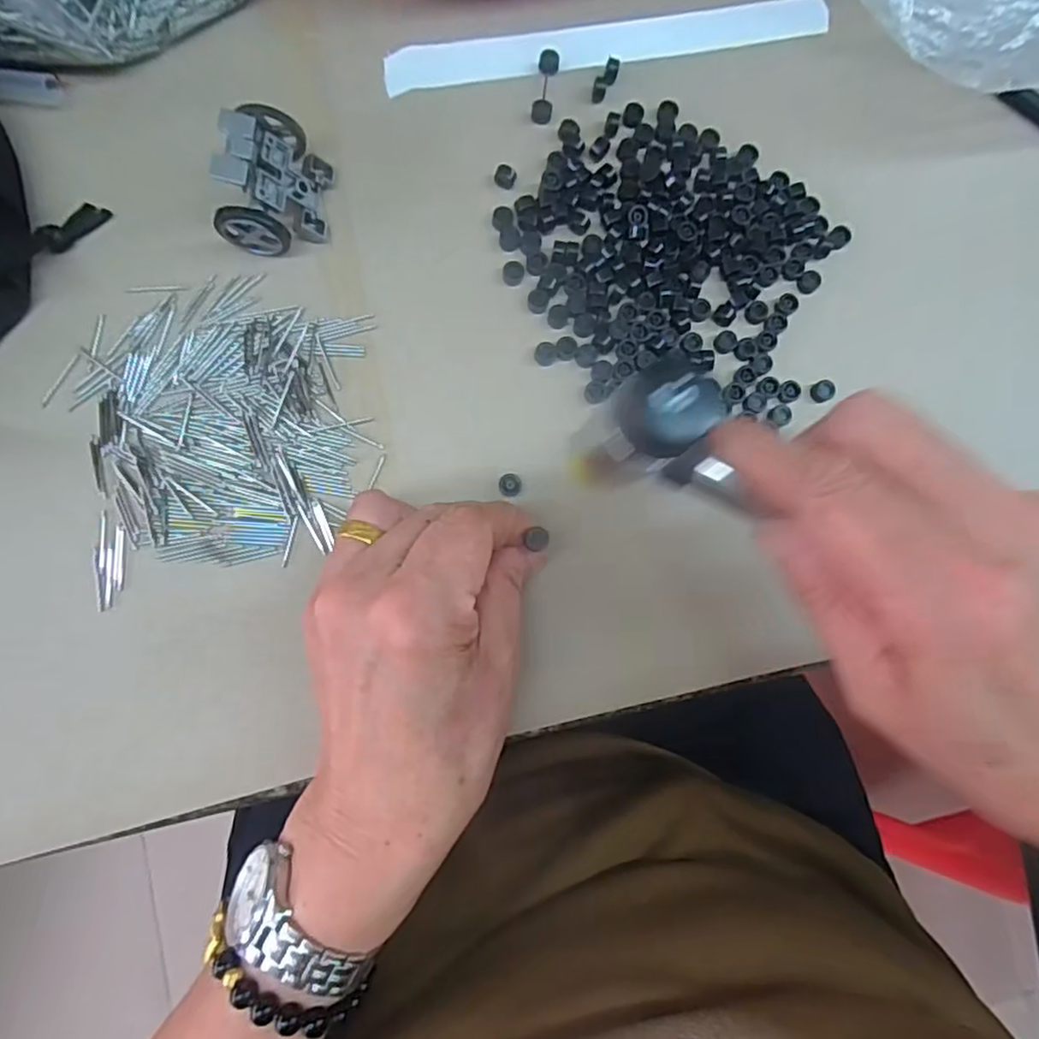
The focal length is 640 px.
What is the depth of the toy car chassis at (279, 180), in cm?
25.3
